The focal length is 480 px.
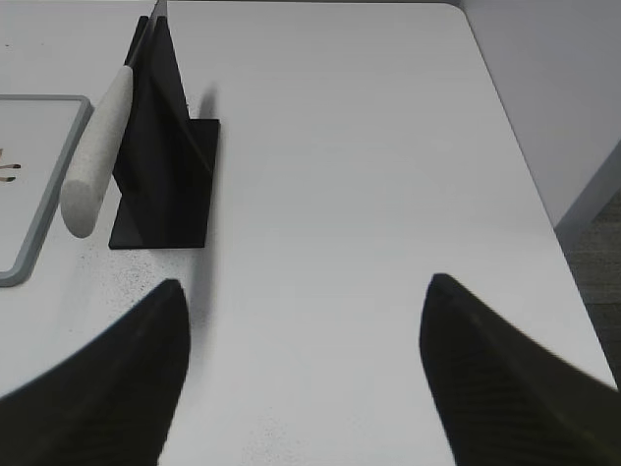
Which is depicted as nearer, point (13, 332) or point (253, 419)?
point (253, 419)

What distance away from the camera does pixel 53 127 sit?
0.482m

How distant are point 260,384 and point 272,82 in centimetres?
33.9

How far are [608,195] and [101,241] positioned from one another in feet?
1.412

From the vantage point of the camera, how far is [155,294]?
10.8 centimetres

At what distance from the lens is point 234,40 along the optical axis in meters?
0.582

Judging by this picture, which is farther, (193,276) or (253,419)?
(193,276)

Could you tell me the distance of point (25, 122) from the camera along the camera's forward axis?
485 millimetres

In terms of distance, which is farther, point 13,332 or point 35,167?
point 35,167

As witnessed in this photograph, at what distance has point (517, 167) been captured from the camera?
0.476 meters

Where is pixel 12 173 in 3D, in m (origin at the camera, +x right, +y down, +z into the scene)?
(-0.274, -0.055, 0.446)

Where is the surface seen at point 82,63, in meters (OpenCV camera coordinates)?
(-0.259, -0.192, 0.546)

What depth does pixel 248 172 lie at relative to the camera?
1.520ft

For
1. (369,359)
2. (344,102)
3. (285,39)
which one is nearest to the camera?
(369,359)

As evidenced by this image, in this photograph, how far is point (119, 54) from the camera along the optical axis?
55.7 centimetres

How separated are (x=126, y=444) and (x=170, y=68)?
0.382 m

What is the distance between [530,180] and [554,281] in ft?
0.366

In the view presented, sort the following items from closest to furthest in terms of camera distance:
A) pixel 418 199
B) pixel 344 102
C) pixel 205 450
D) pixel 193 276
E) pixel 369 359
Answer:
pixel 205 450 < pixel 369 359 < pixel 193 276 < pixel 418 199 < pixel 344 102

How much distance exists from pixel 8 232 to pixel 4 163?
0.084 m

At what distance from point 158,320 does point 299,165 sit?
382 millimetres

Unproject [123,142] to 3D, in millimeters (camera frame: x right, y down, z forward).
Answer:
(-123, -60, 318)

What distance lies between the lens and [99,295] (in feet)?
1.265

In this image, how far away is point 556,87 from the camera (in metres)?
0.436
